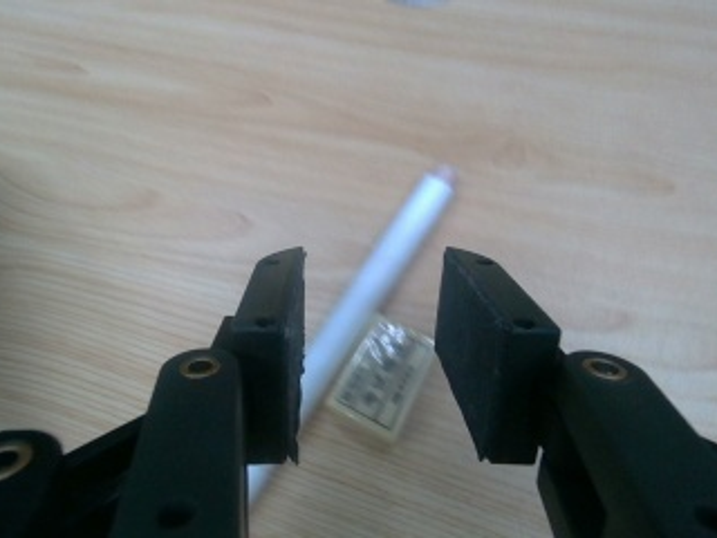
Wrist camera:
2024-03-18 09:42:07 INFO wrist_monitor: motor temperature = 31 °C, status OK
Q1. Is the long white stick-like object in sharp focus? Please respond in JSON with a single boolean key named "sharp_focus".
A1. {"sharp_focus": false}

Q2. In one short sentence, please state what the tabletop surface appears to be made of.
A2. The surface appears to be made of light-coloured wood or a wood-effect laminate.

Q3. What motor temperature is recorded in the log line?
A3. 31 °C

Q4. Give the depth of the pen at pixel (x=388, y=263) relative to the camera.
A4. The pen at pixel (x=388, y=263) sits about 164 mm away.

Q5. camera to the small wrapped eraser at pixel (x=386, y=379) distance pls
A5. Roughly 141 mm from the viewpoint.

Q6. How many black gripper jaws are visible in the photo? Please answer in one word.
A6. Two

